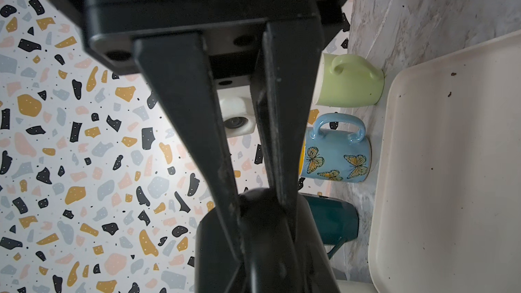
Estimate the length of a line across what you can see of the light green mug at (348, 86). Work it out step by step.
Actual span ≈ 8.5 cm
Endpoints: (347, 107), (351, 54)
Span in pixels = √((351 - 347)² + (107 - 54)²) = 53 px
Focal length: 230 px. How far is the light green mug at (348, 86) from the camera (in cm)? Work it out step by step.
Distance = focal length · actual span / span in pixels = 230 · 8.5 / 53 = 36.9 cm
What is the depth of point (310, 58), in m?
0.08
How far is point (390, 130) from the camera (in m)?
0.33
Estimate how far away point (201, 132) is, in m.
0.07
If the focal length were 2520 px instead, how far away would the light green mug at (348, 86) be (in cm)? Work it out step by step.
Distance = focal length · actual span / span in pixels = 2520 · 8.5 / 53 = 404.2 cm
